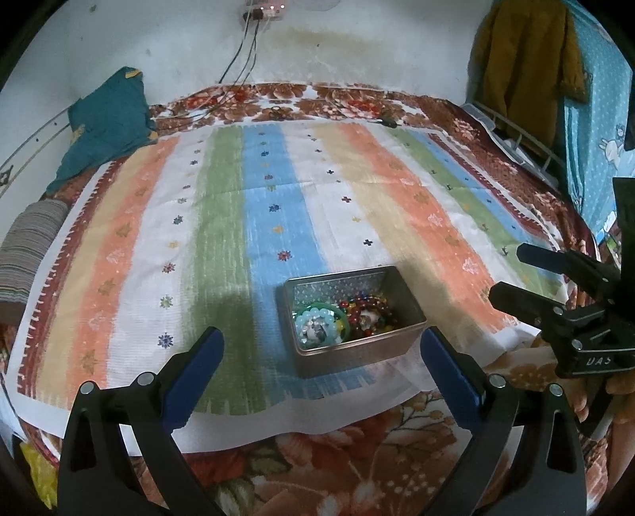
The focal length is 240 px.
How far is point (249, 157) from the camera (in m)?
0.557
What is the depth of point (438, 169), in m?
0.652
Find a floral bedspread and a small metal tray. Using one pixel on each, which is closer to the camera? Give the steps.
Floral bedspread: at (387, 463), depth: about 13.3 cm
Small metal tray: at (387, 282), depth: about 30.9 cm
Comparison: 13.3 < 30.9
Closer: floral bedspread
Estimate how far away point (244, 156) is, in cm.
55.7
